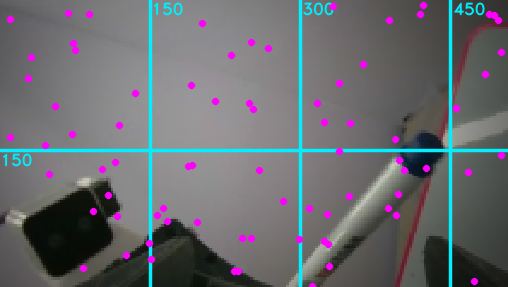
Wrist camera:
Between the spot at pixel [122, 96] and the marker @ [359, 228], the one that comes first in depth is the marker @ [359, 228].
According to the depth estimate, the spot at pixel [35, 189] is 0.85 m from the camera.
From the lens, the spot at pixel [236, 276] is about 0.22 m away.
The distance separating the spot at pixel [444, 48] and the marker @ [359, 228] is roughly 0.75 m.
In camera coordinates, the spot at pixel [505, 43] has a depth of 0.39 m.
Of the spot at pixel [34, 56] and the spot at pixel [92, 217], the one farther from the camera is the spot at pixel [34, 56].
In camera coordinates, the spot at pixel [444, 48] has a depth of 0.78 m.
